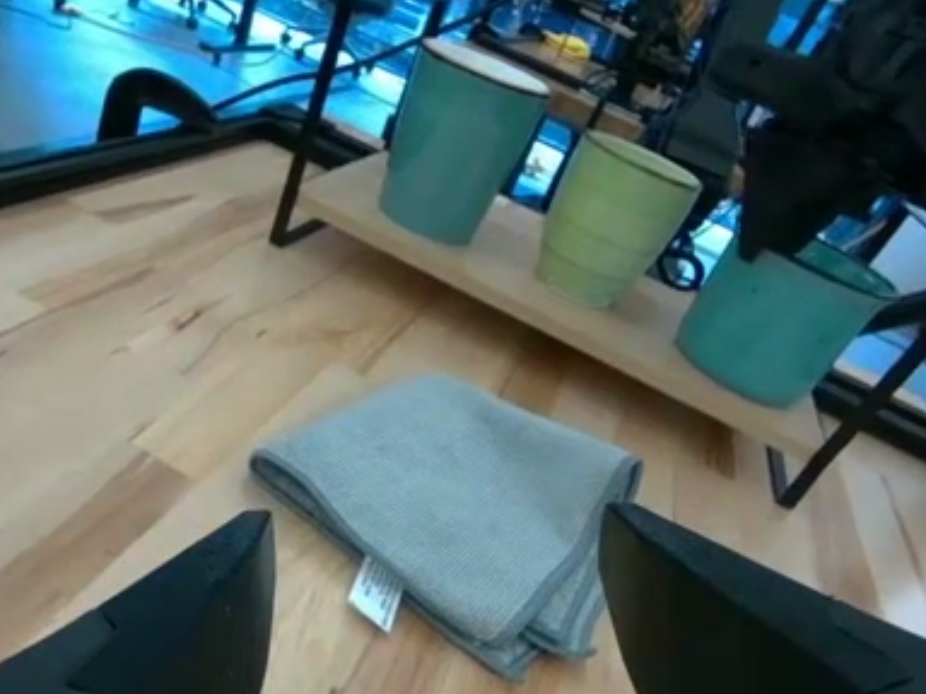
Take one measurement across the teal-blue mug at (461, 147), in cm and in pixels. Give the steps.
Real size: about 8.6 cm
Endpoints: (398, 122), (512, 168)
Size in pixels = sqrt((512 - 398)^2 + (168 - 122)^2) = 123 px
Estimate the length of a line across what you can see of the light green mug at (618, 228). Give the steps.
Real size: about 8.3 cm
Endpoints: (554, 196), (662, 250)
Size in pixels = sqrt((662 - 554)^2 + (250 - 196)^2) = 121 px
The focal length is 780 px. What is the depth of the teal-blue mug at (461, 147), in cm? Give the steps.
Depth = focal length * real size / size in pixels = 780 * 8.6 / 123 = 54.5 cm
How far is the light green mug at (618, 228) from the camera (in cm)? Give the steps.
Depth = focal length * real size / size in pixels = 780 * 8.3 / 121 = 53.5 cm
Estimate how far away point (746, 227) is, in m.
0.482
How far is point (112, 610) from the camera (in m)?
0.074
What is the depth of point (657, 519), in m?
0.100
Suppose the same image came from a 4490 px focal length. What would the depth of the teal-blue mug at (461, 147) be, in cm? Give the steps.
Depth = focal length * real size / size in pixels = 4490 * 8.6 / 123 = 313.9 cm
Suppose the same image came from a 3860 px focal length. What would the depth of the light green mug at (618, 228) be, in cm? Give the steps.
Depth = focal length * real size / size in pixels = 3860 * 8.3 / 121 = 264.8 cm
